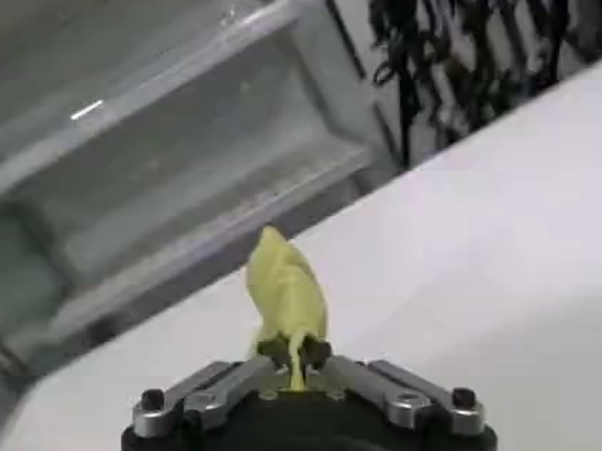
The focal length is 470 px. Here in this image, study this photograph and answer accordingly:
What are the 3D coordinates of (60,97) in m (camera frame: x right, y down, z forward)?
(-0.685, -0.365, 1.287)

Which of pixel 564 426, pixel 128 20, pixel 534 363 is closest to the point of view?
pixel 564 426

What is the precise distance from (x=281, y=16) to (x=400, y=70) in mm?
418

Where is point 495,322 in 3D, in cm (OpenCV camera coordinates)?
(13.7, 6.9, 34.2)

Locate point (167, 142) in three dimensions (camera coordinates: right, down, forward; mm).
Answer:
(-397, -243, 1364)

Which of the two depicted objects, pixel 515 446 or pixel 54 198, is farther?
pixel 54 198

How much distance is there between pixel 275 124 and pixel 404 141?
394 millimetres

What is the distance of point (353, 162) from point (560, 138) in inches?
22.18

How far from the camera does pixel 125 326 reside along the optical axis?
1.452 metres

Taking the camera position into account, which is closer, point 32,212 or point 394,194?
point 394,194

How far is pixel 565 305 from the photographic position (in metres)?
0.326

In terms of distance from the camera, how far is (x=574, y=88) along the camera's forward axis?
0.657 m

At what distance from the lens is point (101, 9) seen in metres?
1.256

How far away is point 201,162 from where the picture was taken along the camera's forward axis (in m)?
1.397

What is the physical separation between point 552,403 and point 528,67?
1.243 m

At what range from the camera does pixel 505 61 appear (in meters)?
1.277

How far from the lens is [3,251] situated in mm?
1137

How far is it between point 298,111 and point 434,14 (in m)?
0.469

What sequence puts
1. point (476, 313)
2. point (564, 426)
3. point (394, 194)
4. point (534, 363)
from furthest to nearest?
point (394, 194)
point (476, 313)
point (534, 363)
point (564, 426)

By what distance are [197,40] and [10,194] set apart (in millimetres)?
692

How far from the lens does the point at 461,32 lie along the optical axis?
119.9 cm

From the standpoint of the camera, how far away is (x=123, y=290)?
3.534 feet

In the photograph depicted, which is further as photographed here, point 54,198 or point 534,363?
point 54,198
